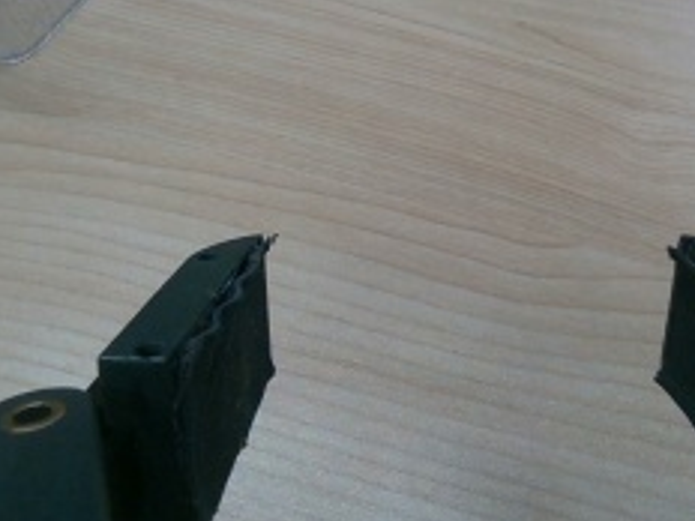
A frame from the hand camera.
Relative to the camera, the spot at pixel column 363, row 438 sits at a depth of 14.6 cm.
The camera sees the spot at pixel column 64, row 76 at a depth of 22.2 cm.
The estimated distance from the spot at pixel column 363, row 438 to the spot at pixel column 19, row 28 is 17.8 cm.
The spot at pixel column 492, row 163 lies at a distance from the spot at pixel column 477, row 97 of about 2.9 cm.
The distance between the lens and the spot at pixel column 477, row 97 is 20.7 cm.
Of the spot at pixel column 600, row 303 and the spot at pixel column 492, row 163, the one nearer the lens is the spot at pixel column 600, row 303.
